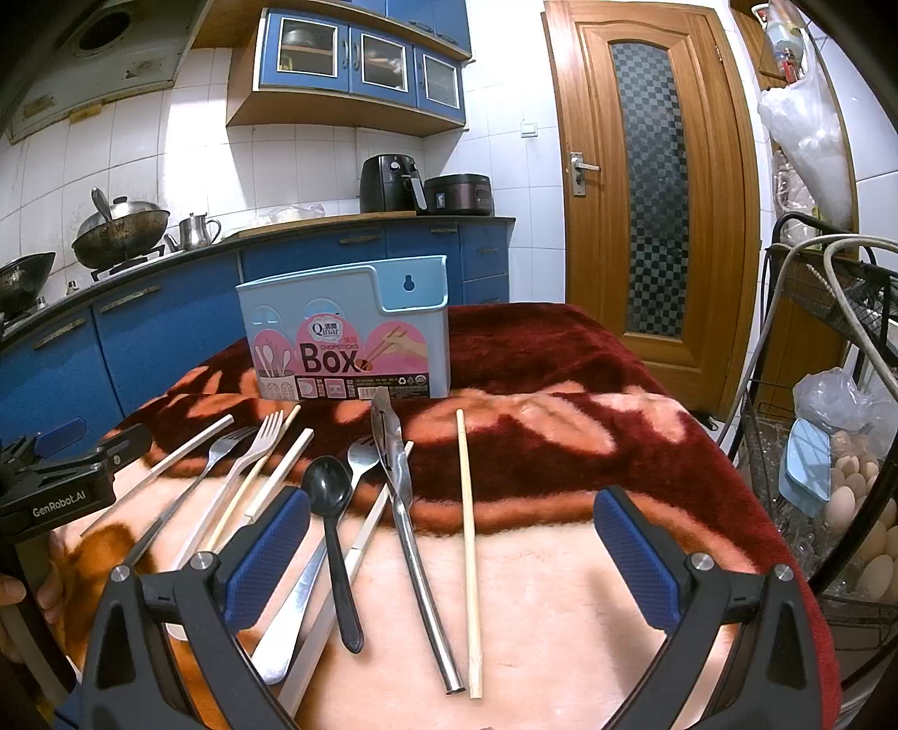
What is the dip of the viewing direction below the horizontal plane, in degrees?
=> about 22°
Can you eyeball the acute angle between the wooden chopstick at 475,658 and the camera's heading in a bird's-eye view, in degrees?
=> about 2°
